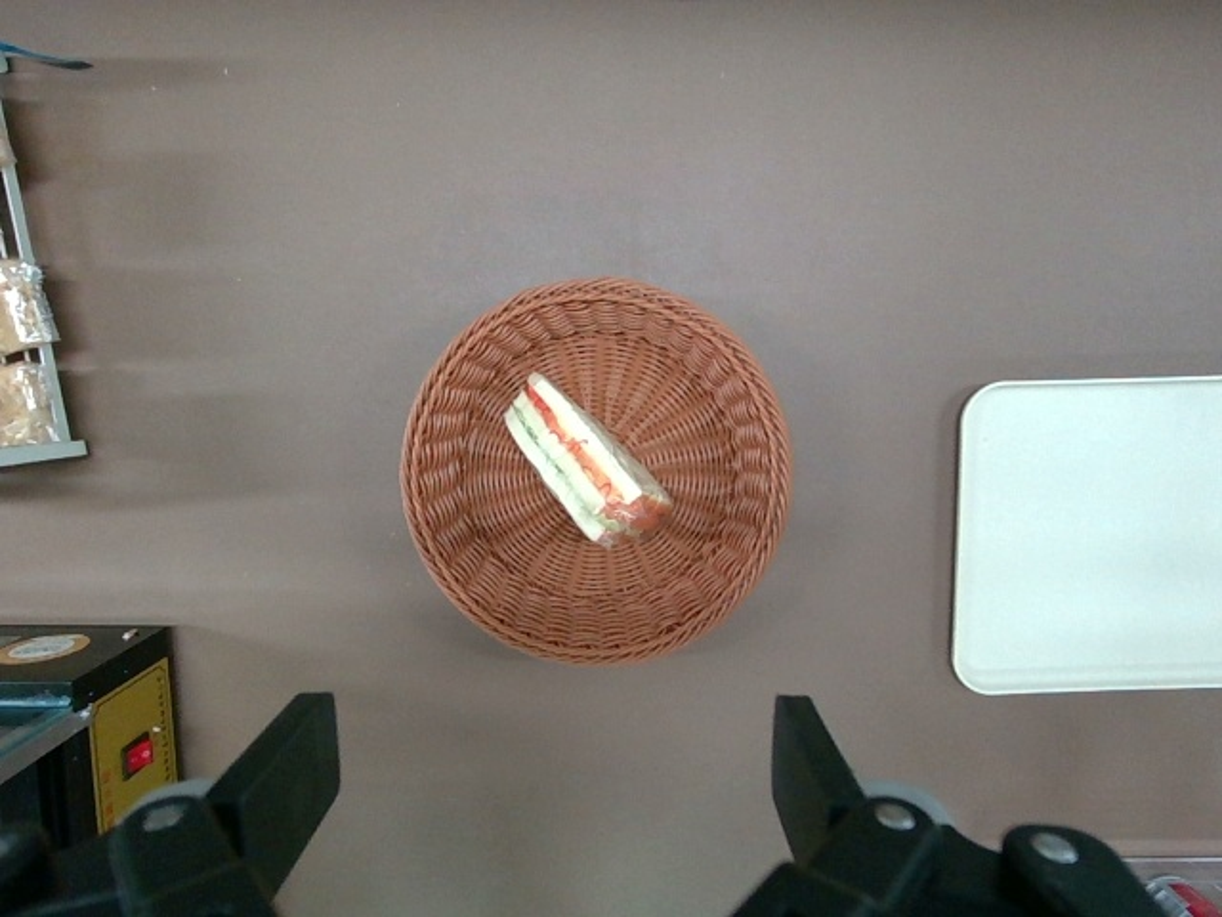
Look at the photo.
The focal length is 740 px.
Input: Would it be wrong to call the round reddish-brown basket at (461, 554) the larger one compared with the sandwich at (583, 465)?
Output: no
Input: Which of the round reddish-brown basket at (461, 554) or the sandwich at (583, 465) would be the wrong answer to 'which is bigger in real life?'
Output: the sandwich
